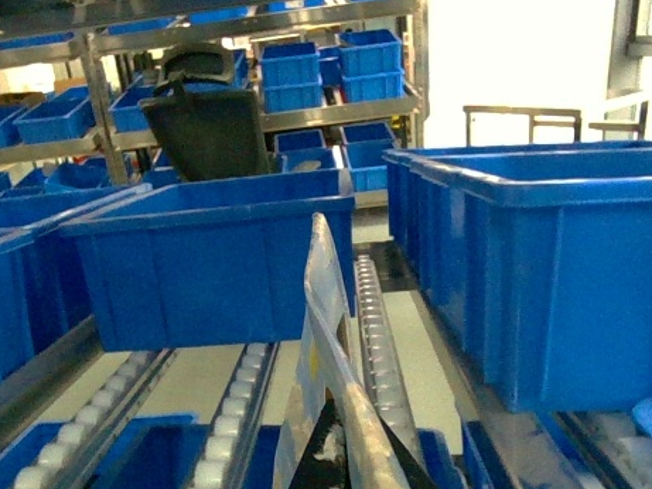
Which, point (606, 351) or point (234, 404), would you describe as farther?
point (234, 404)

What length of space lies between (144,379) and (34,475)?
0.217 m

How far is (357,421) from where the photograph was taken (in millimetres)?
81

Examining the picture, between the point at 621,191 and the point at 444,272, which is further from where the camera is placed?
the point at 444,272

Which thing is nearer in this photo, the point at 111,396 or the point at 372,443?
the point at 372,443

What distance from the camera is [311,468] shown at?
0.240 feet

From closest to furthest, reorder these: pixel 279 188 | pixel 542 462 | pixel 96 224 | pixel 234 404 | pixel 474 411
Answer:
pixel 542 462, pixel 474 411, pixel 234 404, pixel 96 224, pixel 279 188

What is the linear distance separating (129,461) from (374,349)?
415mm

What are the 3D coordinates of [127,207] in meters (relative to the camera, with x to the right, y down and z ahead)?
(-0.289, -0.054, 0.829)

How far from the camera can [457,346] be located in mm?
559

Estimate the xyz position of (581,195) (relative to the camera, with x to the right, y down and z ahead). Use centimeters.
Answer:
(15.9, -3.0, 36.8)

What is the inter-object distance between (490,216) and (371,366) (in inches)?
10.21

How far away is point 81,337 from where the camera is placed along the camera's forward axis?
693 mm

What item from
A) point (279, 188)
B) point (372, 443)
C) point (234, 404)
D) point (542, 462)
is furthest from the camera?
point (279, 188)

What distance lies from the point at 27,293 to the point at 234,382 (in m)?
0.264

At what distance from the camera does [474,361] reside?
507mm

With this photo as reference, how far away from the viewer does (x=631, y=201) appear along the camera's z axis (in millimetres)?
368

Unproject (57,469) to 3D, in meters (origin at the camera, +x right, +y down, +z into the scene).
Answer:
(-0.232, 0.196, 0.467)

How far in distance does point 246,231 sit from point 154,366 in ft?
0.698

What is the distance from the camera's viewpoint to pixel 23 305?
625 millimetres

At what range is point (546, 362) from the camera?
1.329ft

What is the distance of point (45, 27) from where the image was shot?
103.4 cm

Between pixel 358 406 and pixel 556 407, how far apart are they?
38.1 centimetres
